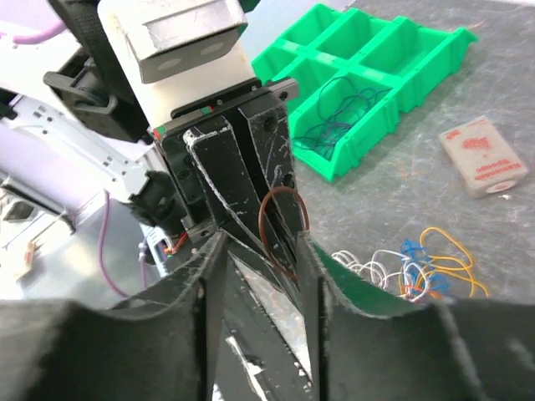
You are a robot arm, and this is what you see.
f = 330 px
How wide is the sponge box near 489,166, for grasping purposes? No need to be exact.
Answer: 7cm
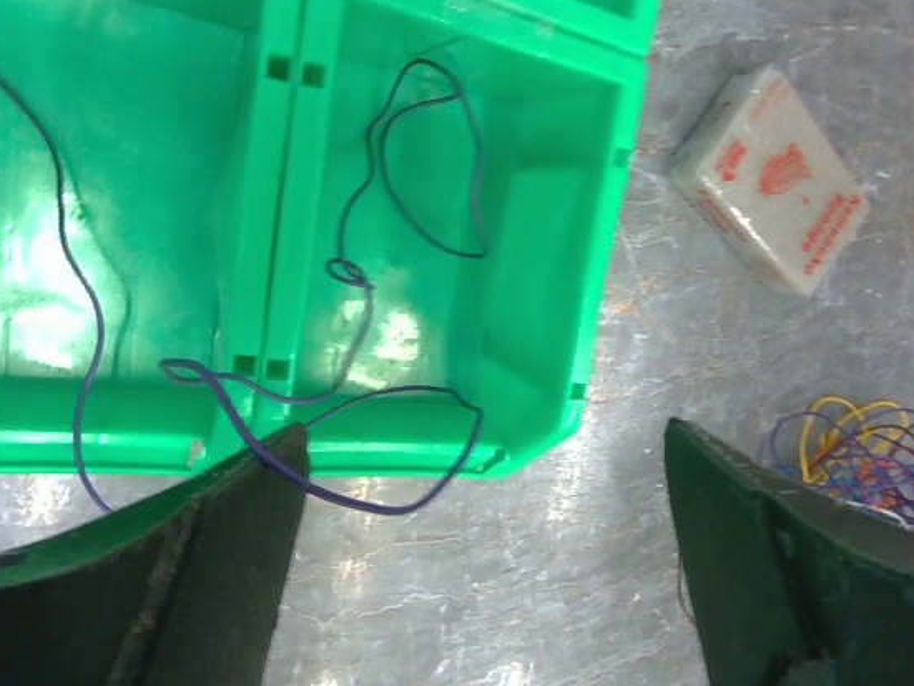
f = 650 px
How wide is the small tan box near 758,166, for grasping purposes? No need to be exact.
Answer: 7cm
